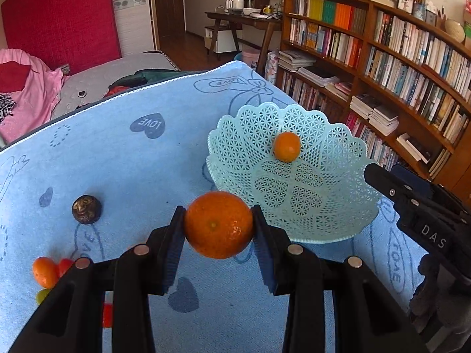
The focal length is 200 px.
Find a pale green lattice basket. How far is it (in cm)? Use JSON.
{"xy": [336, 215], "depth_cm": 20.1}
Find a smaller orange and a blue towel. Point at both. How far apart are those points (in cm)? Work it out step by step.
Smaller orange: at (287, 146), depth ≈ 26.5 cm
Blue towel: at (121, 155), depth ≈ 29.1 cm
Difference across the image ≈ 24.3 cm
Depth difference = 29.1 − 26.5 = 2.6 cm
Straight-line distance = √(difference across the image² + depth difference²) = √(24.3² + 2.6²) = 24.4 cm
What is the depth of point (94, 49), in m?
2.139
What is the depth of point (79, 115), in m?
0.383
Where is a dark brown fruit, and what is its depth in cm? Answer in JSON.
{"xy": [86, 209], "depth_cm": 20.5}
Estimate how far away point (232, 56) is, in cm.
268.7
